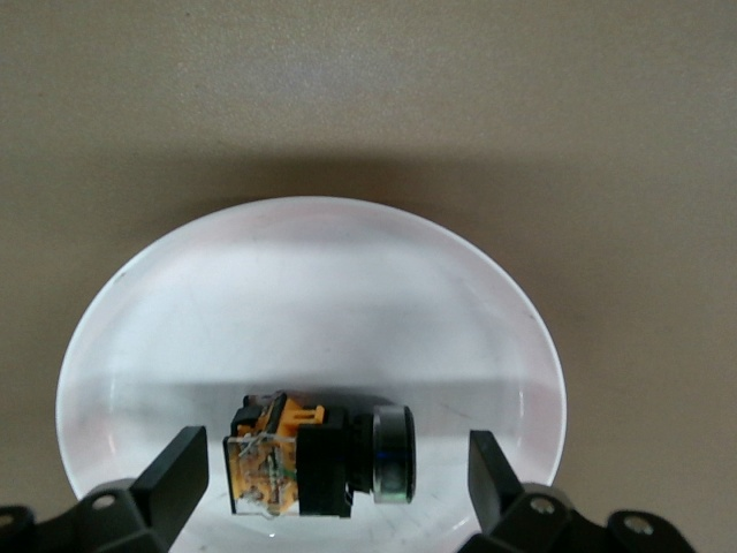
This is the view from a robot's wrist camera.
(1) left or right of the jaws: the pink plate @ x=312, y=289
Solution: Left
(2) Does the orange switch @ x=278, y=462 appear on the left or right relative to the tool tip?
Solution: Left
(3) How much do I need to move up or down, in my own frame, to center the gripper on the pink plate @ x=312, y=289? Use cm. A rough figure will do. Don't use digits.
Solution: Six centimetres up
